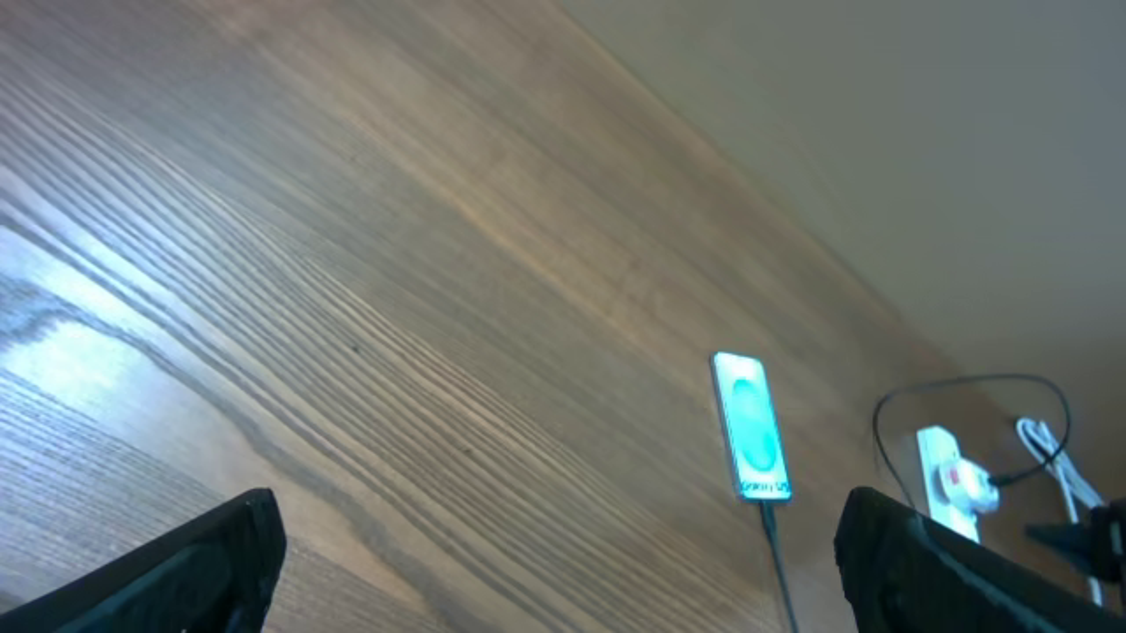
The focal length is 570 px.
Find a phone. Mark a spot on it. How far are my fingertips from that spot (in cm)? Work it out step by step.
Where the fingertips would meet: at (558, 520), depth ≈ 9.5 cm
Phone: at (760, 473), depth ≈ 53.5 cm
Ahead = object depth − fingertip depth = 53.5 − 9.5 = 44.0 cm
Right of the fingertips ≈ 18.5 cm
Down from the fingertips ≈ 11.2 cm
Straight-line distance = √(ahead² + right² + down²) = √(44.0² + 18.5² + 11.2²) = 49.0 cm
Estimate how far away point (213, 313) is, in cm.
34.6
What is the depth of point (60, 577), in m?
0.262
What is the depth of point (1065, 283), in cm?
72.9
